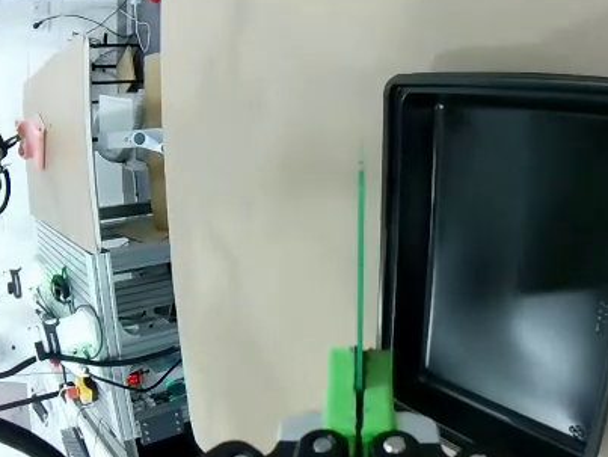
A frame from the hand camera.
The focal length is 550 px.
**Question:** Is the point at <98, 338> less than 110 cm out from the lens?
**Answer:** no

**Question:** Could you check if the point at <14, 228> is closer to the camera than 120 cm?
**Answer:** no

**Question:** Can you tell how far the point at <554, 162> is from the camera?
**Answer:** 23 cm

**Question:** What is the distance between the camera and the point at <76, 94>?
**Answer:** 139 cm

